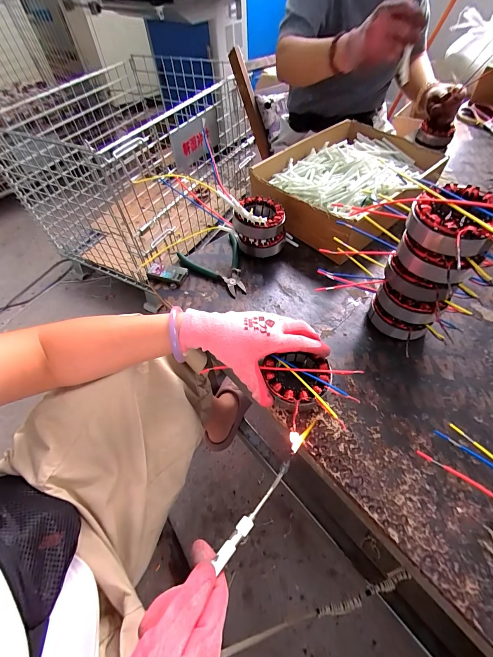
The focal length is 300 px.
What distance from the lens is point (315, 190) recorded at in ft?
1.664

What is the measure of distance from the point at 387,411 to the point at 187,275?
1.222ft

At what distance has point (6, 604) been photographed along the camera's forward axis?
0.839 ft

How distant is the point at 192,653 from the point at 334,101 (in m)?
1.071

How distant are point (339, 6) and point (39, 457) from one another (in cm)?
106.9

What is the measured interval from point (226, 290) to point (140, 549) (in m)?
0.399

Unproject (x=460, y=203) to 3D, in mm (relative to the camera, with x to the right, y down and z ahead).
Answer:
(215, -126, 298)

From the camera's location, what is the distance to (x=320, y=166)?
0.577 m

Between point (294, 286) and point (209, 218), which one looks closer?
point (294, 286)

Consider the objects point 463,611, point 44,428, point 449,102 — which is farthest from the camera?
point 449,102

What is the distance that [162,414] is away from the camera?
45.0cm

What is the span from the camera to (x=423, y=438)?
13.92 inches

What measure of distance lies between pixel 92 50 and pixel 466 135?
2326 mm

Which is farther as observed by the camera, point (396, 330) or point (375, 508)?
point (396, 330)

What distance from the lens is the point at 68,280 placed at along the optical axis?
137.8 cm

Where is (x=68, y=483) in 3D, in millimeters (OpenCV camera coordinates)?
(-220, 191, 365)

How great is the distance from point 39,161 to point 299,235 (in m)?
0.927

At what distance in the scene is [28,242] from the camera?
1.526 metres

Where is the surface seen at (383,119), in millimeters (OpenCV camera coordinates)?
(435, -663, 935)

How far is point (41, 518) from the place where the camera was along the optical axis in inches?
12.32

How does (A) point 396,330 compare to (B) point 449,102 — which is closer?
(A) point 396,330

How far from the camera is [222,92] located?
1.063m

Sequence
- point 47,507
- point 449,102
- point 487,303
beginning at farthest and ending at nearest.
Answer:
point 449,102
point 487,303
point 47,507
